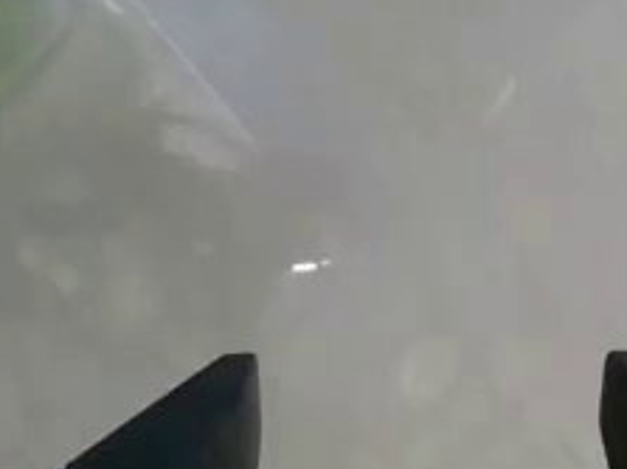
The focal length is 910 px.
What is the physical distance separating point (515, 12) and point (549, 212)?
4.23 inches

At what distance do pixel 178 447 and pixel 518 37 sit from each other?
0.374 metres

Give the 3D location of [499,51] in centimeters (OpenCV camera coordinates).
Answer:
(8.6, -8.4, 42.2)

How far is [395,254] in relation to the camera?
398 mm

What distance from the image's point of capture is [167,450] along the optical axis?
79 mm

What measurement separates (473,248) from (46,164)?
0.828 feet

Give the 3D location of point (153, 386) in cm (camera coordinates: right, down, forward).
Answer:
(-7.2, 6.9, 42.0)

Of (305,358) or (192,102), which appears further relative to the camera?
(192,102)

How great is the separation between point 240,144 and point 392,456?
180 mm

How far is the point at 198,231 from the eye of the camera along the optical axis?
1.469ft

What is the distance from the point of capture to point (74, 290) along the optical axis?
0.464m

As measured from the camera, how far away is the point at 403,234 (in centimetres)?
40.0

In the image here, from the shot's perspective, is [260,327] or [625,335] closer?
[625,335]

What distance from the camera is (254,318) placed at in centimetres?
41.3

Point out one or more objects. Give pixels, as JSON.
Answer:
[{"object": "clear plastic tray", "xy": [7, 68]}]

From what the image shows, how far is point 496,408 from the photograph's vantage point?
35.0 centimetres

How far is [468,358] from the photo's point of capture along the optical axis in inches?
14.32

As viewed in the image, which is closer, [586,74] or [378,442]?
[378,442]
